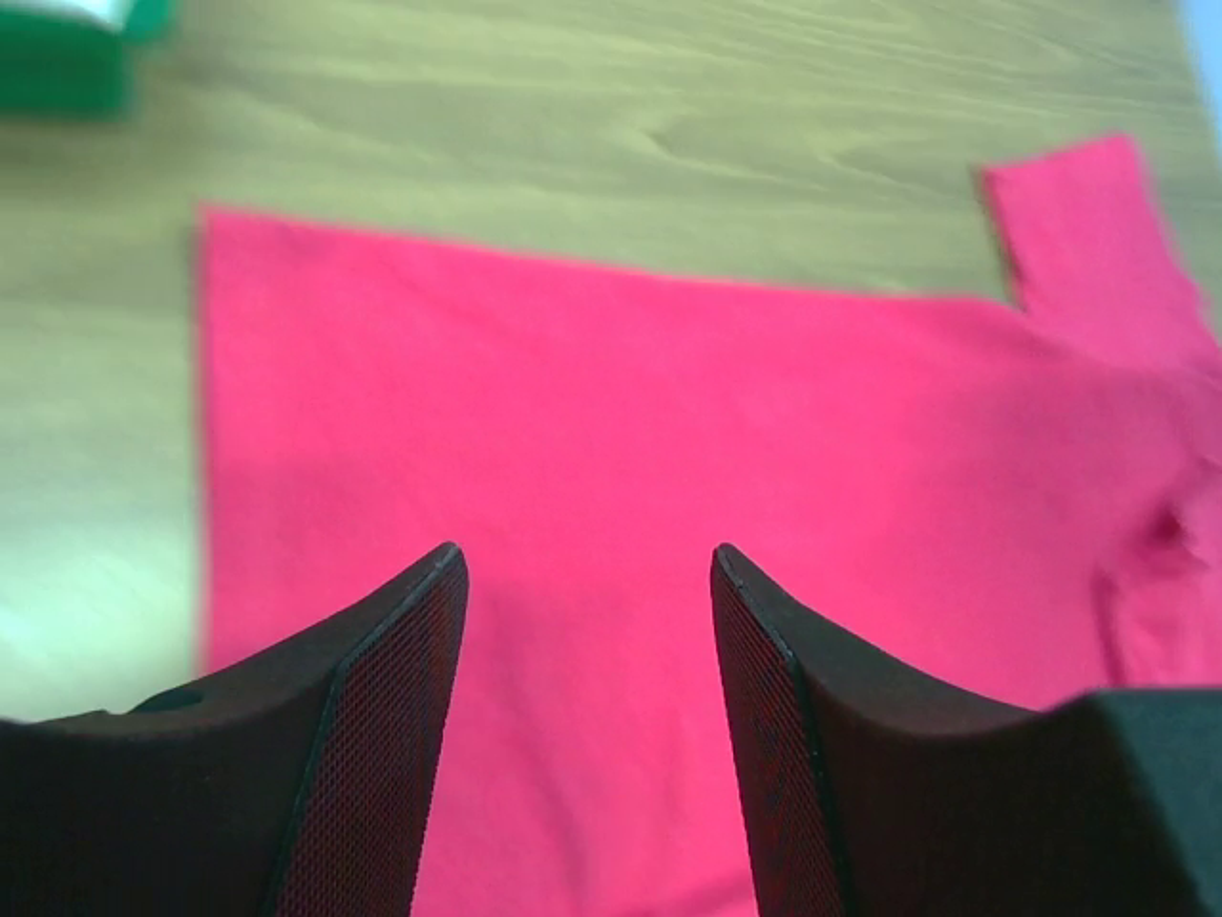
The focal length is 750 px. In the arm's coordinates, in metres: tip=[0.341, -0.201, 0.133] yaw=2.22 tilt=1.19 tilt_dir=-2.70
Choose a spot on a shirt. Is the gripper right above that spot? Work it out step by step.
Shirt: pixel (669, 421)
Spot straight below the gripper: (445, 606)
Error right in the image ~ 0.085 m
Error up in the image ~ 0.075 m
Image right, in the arm's axes = (cos(yaw), sin(yaw)) = (cos(2.22), sin(2.22)) = (-0.605, 0.797)
Image up, in the arm's axes = (-sin(yaw), cos(yaw)) = (-0.797, -0.605)
Move = error right * image right + error up * image up = 0.085 * (-0.605, 0.797) + 0.075 * (-0.797, -0.605) = (-0.111, 0.022) m
New position = tip + move = (0.341, -0.201) + (-0.111, 0.022) = (0.230, -0.179) m
Length of the move = sqrt((-0.111)**2 + 0.022**2) = 0.113 m
Lined up (within 0.02 m)? 0.113 >= 0.02, so no
